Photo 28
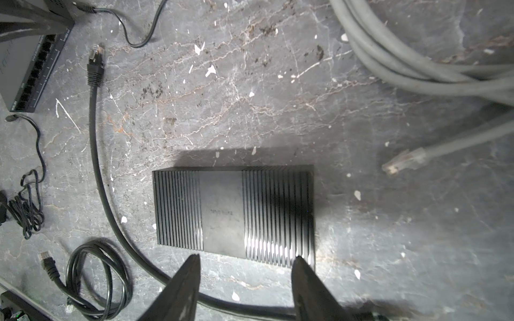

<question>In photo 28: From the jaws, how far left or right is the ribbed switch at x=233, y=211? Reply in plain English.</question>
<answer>The left/right displacement of the ribbed switch at x=233, y=211 relative to the tool tip is 0.8 cm left.</answer>
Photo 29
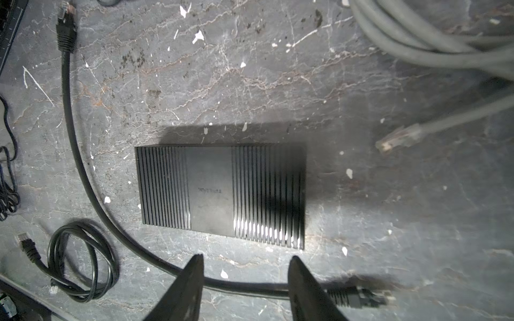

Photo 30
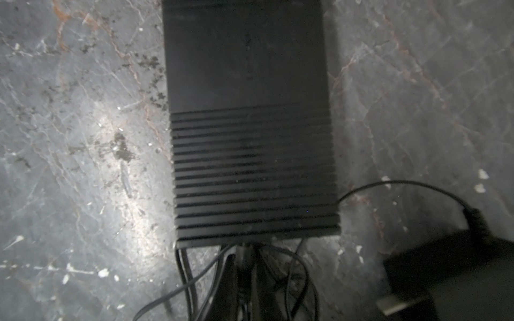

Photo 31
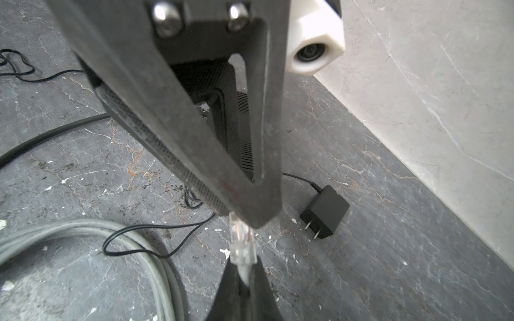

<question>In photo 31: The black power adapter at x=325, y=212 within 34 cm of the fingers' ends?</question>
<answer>yes</answer>
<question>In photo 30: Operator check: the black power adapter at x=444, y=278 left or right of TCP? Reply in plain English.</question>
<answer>The black power adapter at x=444, y=278 lies to the gripper's right.</answer>
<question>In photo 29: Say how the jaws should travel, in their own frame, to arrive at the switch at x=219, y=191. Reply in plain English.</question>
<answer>For the tool tip to get to the switch at x=219, y=191, move it 1.8 cm left, 0.7 cm up and 4.9 cm forward.</answer>
